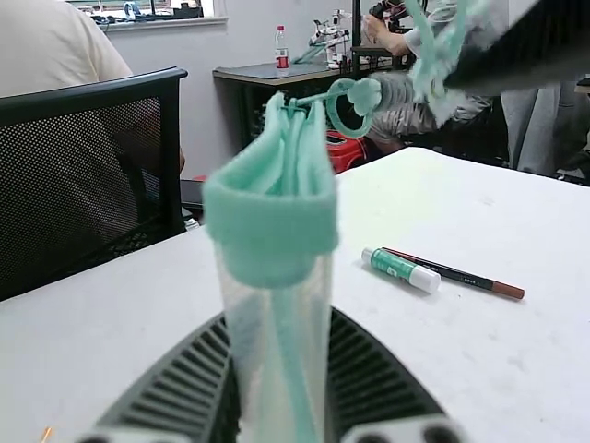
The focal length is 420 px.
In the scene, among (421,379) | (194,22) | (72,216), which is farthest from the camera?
(194,22)

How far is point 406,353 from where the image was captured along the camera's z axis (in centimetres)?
31.7

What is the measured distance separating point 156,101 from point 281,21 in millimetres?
2235

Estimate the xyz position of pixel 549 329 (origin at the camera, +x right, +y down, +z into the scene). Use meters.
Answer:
(0.198, 0.082, 0.325)

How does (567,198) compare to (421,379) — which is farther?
(567,198)

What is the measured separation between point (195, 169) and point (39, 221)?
1.977 meters

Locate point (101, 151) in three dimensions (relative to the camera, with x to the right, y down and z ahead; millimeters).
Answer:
(-270, -100, 584)

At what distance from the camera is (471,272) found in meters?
0.399

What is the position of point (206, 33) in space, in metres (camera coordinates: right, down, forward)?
(-0.487, -1.049, 2.310)

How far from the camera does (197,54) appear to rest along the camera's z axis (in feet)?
7.589

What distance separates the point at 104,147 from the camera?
585mm

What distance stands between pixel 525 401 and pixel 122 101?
1.817ft

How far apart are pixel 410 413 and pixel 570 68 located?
0.091 m

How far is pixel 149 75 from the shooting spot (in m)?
0.581

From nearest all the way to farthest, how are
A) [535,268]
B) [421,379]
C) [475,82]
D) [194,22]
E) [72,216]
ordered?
[475,82] < [421,379] < [535,268] < [72,216] < [194,22]

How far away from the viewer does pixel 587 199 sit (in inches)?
19.46

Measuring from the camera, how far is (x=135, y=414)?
108mm

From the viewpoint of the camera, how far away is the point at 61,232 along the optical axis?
0.600m

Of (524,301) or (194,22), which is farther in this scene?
(194,22)

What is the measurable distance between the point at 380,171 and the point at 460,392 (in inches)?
16.17

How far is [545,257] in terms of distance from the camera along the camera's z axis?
1.334 ft

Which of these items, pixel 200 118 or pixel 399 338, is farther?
pixel 200 118

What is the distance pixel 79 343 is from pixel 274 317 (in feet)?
1.030
